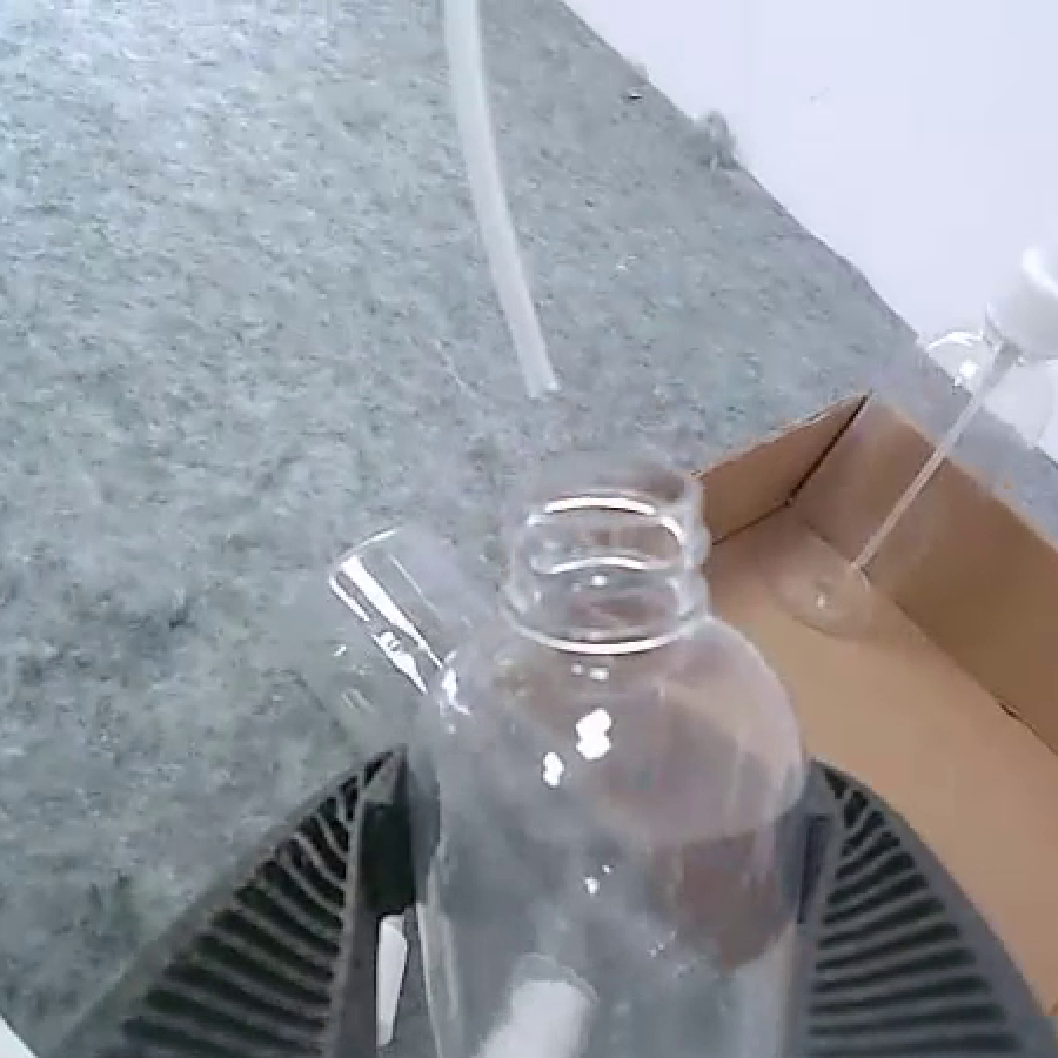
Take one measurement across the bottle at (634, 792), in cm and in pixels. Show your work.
Real size ≈ 4.4 cm
Edge pixels: (410, 792), (800, 792)
Apparent size = 800 - 410 = 390 px
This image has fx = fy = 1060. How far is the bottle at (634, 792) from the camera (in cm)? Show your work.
Depth = focal length × real size / apparent size = 1060 × 4.4 / 390 = 12.0 cm
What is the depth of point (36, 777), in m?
0.21
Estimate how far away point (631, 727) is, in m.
0.11
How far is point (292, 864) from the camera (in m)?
0.10
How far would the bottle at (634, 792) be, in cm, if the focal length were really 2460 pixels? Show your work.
Depth = focal length × real size / apparent size = 2460 × 4.4 / 390 = 27.8 cm
